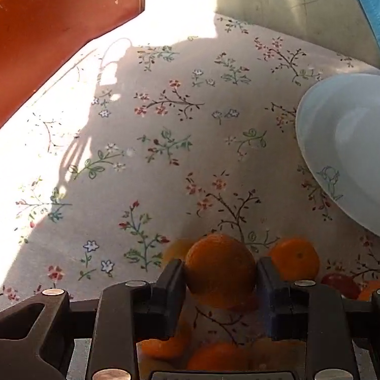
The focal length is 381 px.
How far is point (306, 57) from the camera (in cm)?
39.3
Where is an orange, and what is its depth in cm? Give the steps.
Position in the image: (221, 273)
Endpoints: (220, 234), (220, 309)
Apparent span = 309 - 234 = 75 px
Physical span ≈ 3.1 cm
Distance = focal length × physical span / apparent span = 381 × 3.1 / 75 = 15.7 cm
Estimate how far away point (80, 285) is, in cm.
21.6
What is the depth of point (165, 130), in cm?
31.1
